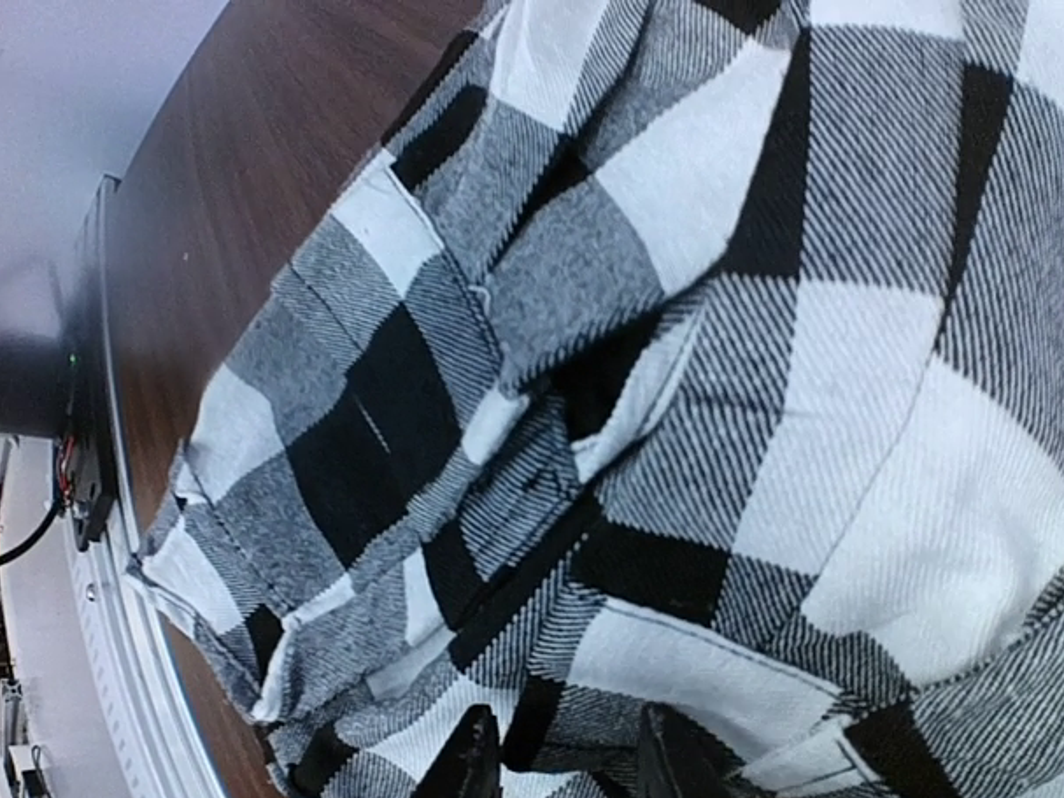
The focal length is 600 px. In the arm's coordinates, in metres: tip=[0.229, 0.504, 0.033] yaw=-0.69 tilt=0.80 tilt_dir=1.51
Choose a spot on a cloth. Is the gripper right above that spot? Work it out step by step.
Cloth: at (726, 386)
Going straight down, the gripper lands at: (568, 735)
Gap right in the picture ≈ 0.033 m
Gap up in the picture ≈ 0.052 m
Picture right, in the arm's axes = (cos(yaw), sin(yaw)) = (cos(-0.69), sin(-0.69)) = (0.771, -0.637)
Picture up, in the arm's axes = (-sin(yaw), cos(yaw)) = (0.637, 0.771)
Move = gap right · picture right + gap up · picture up = 0.033 · (0.771, -0.637) + 0.052 · (0.637, 0.771) = (0.059, 0.019) m
Goal = tip + move = (0.229, 0.504) + (0.059, 0.019) = (0.288, 0.523) m
Distance to move = √(0.059² + 0.019²) = 0.062 m
Lined up (within 0.02 m)? 0.062 ≥ 0.02, so no
